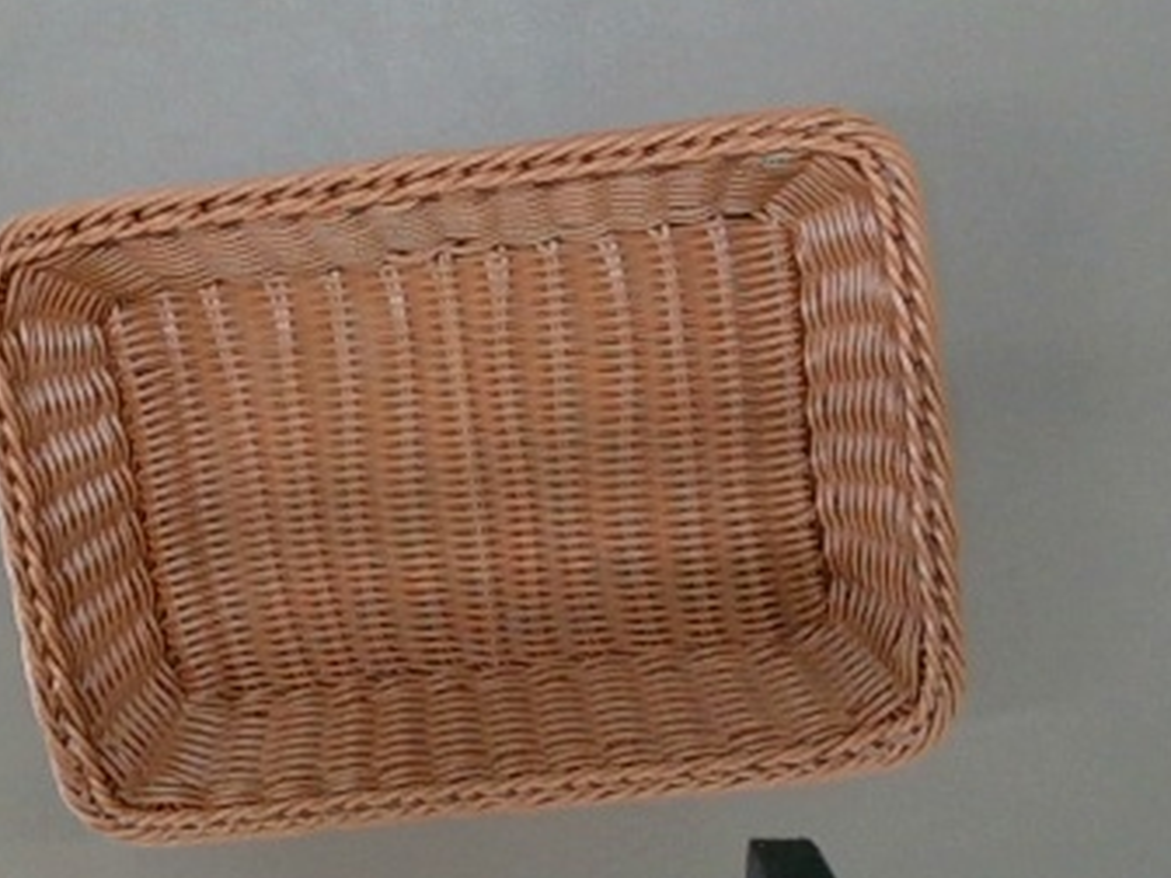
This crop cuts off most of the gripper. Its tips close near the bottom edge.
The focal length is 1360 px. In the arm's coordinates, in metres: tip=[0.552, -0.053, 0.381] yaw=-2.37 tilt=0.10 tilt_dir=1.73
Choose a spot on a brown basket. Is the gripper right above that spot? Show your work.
Brown basket: pixel (500, 475)
Spot straight below the gripper: (465, 355)
Error right in the image ≈ 0.014 m
Error up in the image ≈ -0.049 m
Image right, in the arm's axes = (cos(yaw), sin(yaw)) = (cos(-2.37), sin(-2.37)) = (-0.717, -0.697)
Image up, in the arm's axes = (-sin(yaw), cos(yaw)) = (0.697, -0.717)
Move = error right * image right + error up * image up = 0.014 * (-0.717, -0.697) + (-0.049) * (0.697, -0.717) = (-0.044, 0.025) m
New position = tip + move = (0.552, -0.053) + (-0.044, 0.025) = (0.508, -0.028) m
Length of the move = sqrt((-0.044)^2 + 0.025^2) = 0.051 m
Lined up (within 0.02 m)? 0.051 >= 0.02, so no
